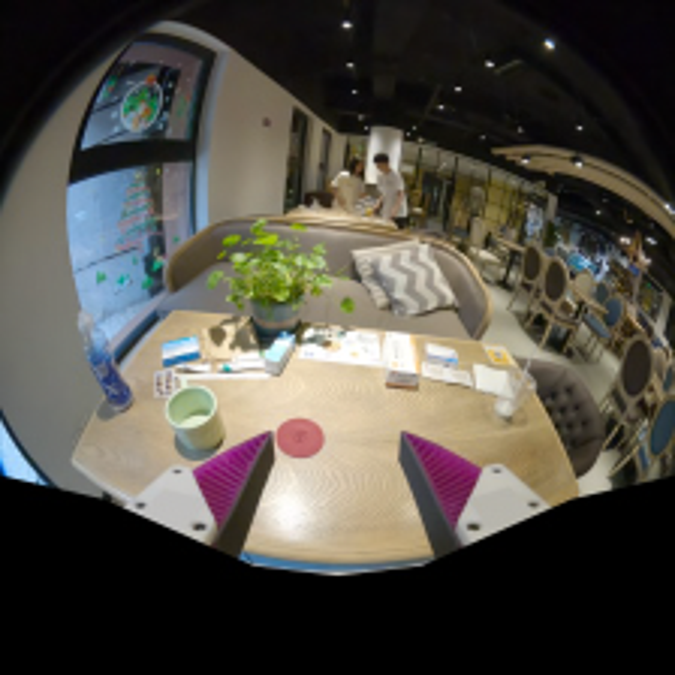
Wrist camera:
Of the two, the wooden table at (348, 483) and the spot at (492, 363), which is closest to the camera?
wooden table at (348, 483)
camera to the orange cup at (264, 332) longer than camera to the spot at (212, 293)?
Orange cup not found
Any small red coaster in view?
Yes
